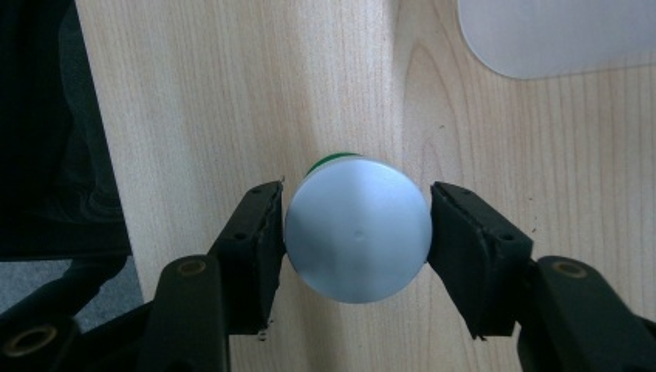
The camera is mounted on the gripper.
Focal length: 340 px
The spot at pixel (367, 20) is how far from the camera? About 13.4 cm.
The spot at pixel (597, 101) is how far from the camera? About 13.8 cm.
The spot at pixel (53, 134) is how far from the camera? About 22.0 cm.
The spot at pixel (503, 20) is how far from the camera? About 13.4 cm.
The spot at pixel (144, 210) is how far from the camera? About 14.4 cm.
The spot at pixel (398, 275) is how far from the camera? About 8.6 cm.
